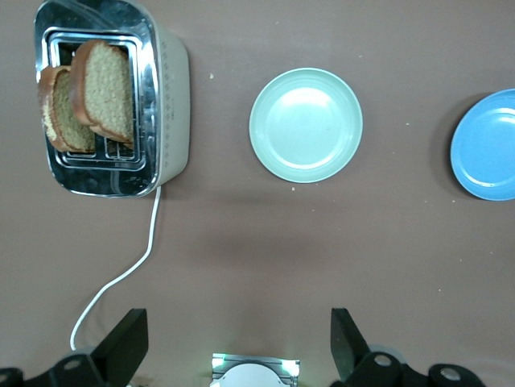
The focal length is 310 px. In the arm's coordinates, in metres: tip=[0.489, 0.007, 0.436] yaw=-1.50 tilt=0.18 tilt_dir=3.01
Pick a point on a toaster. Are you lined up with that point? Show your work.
Toaster: at (115, 171)
Where the gripper would land: (262, 167)
Error right in the picture ~ -0.191 m
Error up in the picture ~ 0.031 m
Picture right, in the arm's axes = (cos(yaw), sin(yaw)) = (cos(-1.50), sin(-1.50)) = (0.071, -0.997)
Picture up, in the arm's axes = (-sin(yaw), cos(yaw)) = (0.997, 0.071)
Move = error right * picture right + error up * picture up = -0.191 * (0.071, -0.997) + 0.031 * (0.997, 0.071) = (0.017, 0.193) m
Goal = tip + move = (0.489, 0.007) + (0.017, 0.193) = (0.506, 0.200) m
Length of the move = sqrt(0.017**2 + 0.193**2) = 0.194 m
Lined up (within 0.02 m)? 0.194 >= 0.02, so no
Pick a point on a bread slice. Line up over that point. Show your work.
Bread slice: at (68, 136)
Where the gripper would land: (262, 167)
Error right in the picture ~ -0.233 m
Error up in the picture ~ 0.079 m
Picture right, in the arm's axes = (cos(yaw), sin(yaw)) = (cos(-1.50), sin(-1.50)) = (0.071, -0.997)
Picture up, in the arm's axes = (-sin(yaw), cos(yaw)) = (0.997, 0.071)
Move = error right * picture right + error up * picture up = -0.233 * (0.071, -0.997) + 0.079 * (0.997, 0.071) = (0.062, 0.238) m
Goal = tip + move = (0.489, 0.007) + (0.062, 0.238) = (0.551, 0.245) m
Length of the move = sqrt(0.062**2 + 0.238**2) = 0.246 m
Lined up to begin with (within 0.02 m)? 0.246 >= 0.02, so no
